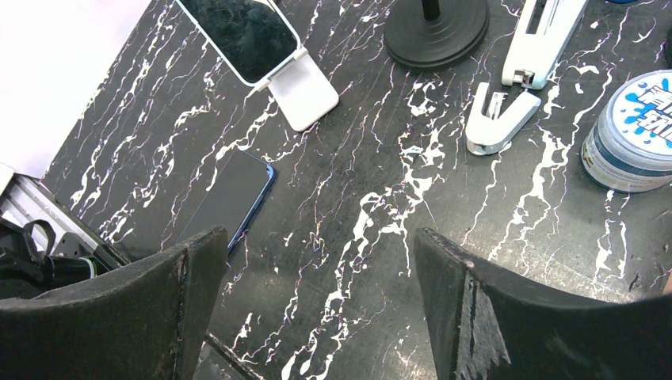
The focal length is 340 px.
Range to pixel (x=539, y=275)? It's about 10.9 inches away.
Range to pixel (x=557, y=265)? It's about 10.8 inches away.
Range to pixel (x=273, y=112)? It's about 17.1 inches away.
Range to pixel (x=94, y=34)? It's about 24.7 inches away.
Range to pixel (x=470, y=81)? It's about 13.7 inches away.
